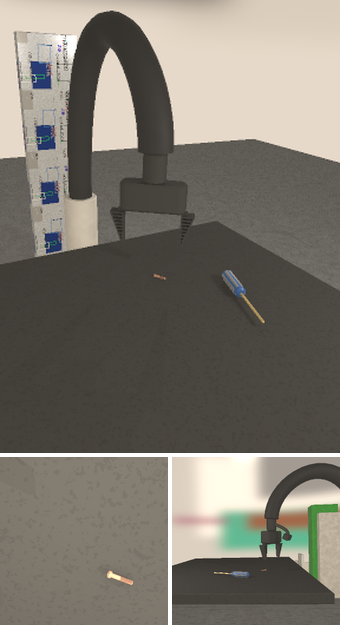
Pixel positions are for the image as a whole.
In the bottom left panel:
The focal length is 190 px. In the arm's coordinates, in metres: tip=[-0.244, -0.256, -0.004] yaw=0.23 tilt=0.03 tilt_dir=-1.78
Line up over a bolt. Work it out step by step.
Bolt: at (119, 578)
Going straight down, the gripper lands at: (97, 545)
Error right in the image ≈ 0.019 m
Error up in the image ≈ -0.029 m
Image right, in the arm's axes = (cos(yaw), sin(yaw)) = (cos(0.23), sin(0.23)) = (0.974, 0.228)
Image up, in the arm's axes = (-sin(yaw), cos(yaw)) = (-0.228, 0.974)
Move = error right · image right + error up · image up = 0.019 · (0.974, 0.228) + (-0.029) · (-0.228, 0.974) = (0.025, -0.024) m
New position = tip + move = (-0.244, -0.256) + (0.025, -0.024) = (-0.219, -0.280) m
Distance to move = √(0.025² + (-0.024)²) = 0.035 m
Already lined up (within 0.02 m)? 0.035 ≥ 0.02, so no
